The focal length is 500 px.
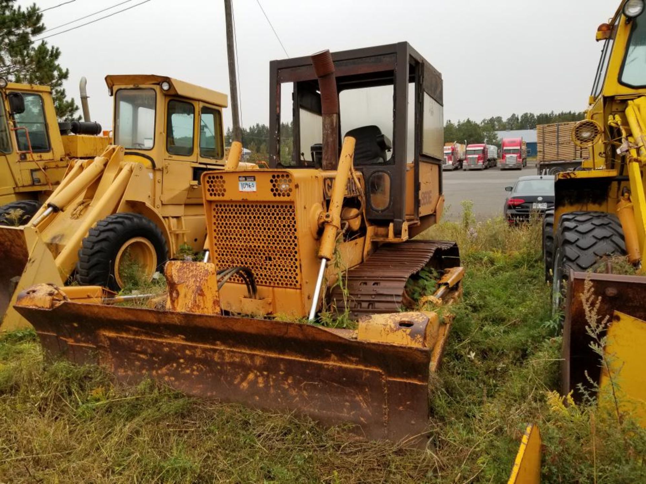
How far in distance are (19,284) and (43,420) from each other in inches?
73.9

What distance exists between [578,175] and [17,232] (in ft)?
16.5

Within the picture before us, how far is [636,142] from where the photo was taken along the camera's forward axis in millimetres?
3553

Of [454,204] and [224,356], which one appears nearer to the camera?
[224,356]

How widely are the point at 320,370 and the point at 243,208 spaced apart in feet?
4.50

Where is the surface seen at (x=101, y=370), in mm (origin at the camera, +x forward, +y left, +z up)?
(3344, 1498, -871)

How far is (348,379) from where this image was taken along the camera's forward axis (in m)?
2.68

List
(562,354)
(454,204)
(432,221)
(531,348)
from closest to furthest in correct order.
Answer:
(562,354), (531,348), (432,221), (454,204)

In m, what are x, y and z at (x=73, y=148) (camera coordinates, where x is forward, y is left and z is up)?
(8.91, 4.48, 1.68)

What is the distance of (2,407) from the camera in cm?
317

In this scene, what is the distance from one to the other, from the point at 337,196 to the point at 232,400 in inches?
61.8

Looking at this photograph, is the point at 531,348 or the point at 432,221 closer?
the point at 531,348

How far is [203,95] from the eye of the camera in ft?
24.6

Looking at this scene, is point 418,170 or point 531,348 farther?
point 418,170

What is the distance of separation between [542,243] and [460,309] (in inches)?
123

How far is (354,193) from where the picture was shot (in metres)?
4.05

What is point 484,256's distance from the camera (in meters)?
7.45

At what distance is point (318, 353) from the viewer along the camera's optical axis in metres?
2.70

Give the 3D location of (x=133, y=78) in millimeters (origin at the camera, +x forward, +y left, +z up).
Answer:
(6941, 2652, 2298)

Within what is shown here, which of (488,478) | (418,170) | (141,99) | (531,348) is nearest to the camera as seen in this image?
(488,478)

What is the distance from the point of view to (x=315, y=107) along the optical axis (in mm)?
5141

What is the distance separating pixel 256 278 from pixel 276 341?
922 mm

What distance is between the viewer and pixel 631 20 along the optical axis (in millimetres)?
4219
